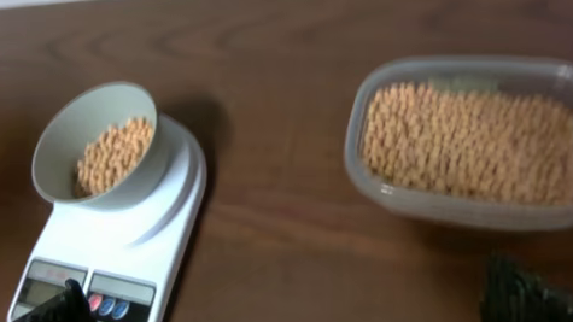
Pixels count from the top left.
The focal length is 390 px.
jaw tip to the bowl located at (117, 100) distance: 32.5 centimetres
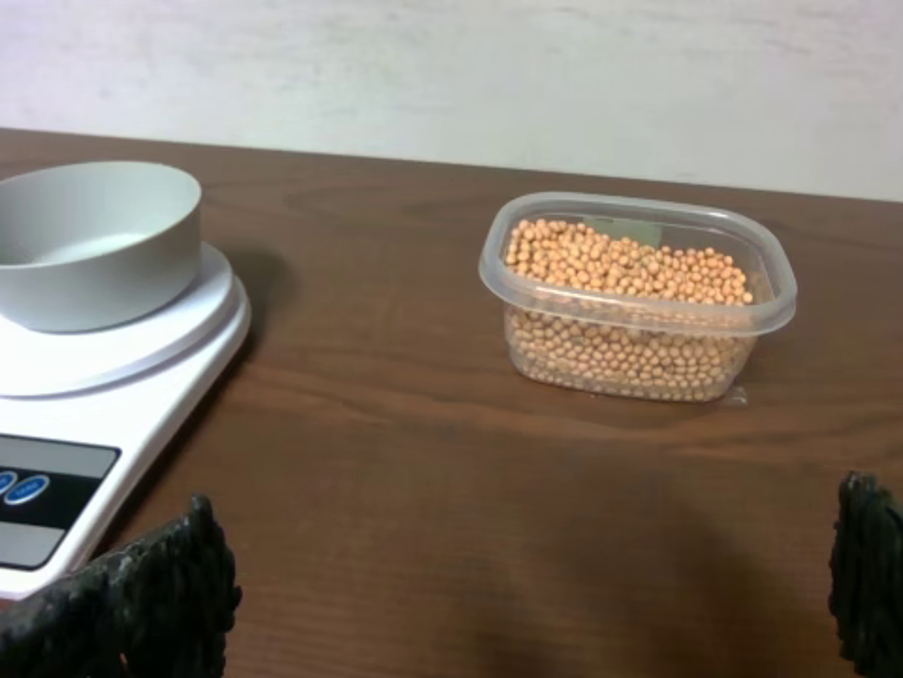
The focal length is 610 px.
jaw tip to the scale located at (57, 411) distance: 28.3 centimetres
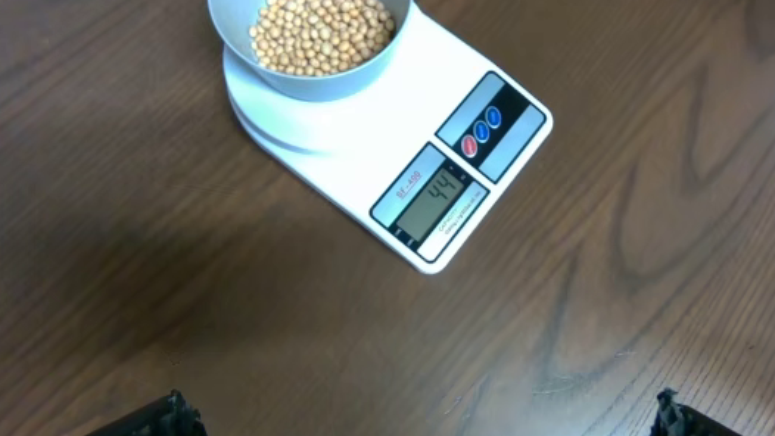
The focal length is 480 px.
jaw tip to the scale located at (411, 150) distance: 25.9 centimetres
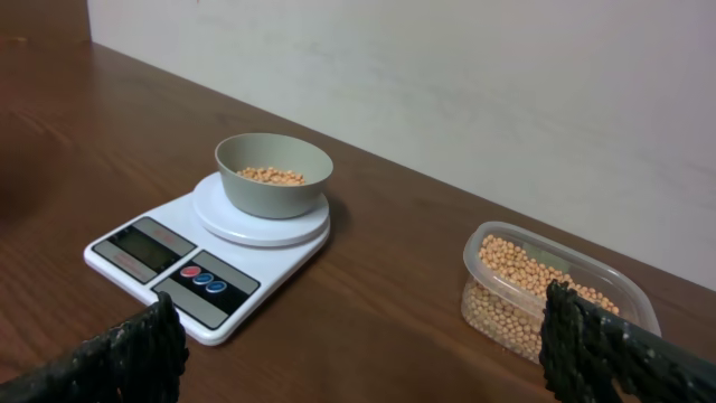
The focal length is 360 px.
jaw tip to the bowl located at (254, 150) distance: 35.4 centimetres
